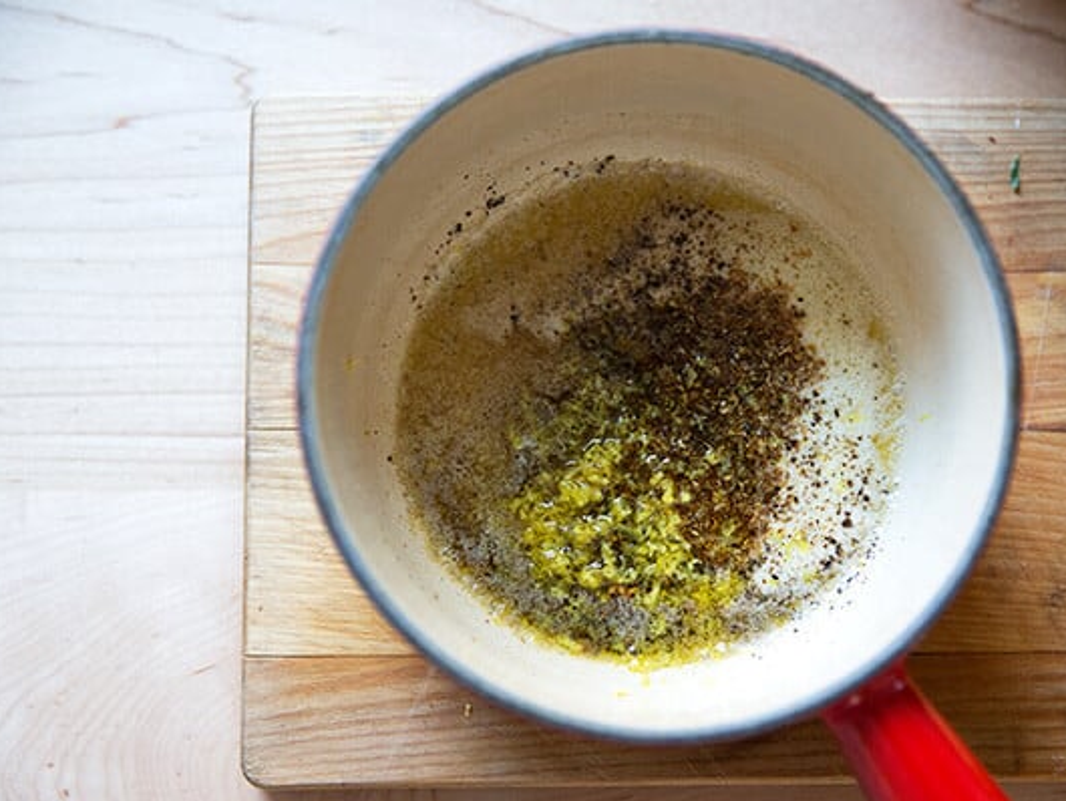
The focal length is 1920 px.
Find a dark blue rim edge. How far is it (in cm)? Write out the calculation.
Position in the image: (580, 47)
Edge pixels: (302, 427), (1014, 325)
Apparent size = √((1014 − 302)² + (427 − 325)²) = 719 px
Actual size ≈ 16.3 cm
Distance from the camera = focal length × actual size ÷ apparent size = 1920 × 16.3 ÷ 719 = 43.5 cm
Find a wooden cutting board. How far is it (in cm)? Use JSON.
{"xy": [974, 663], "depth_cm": 50.0}
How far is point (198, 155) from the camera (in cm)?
53.1
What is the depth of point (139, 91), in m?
0.532
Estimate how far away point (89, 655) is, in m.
0.529
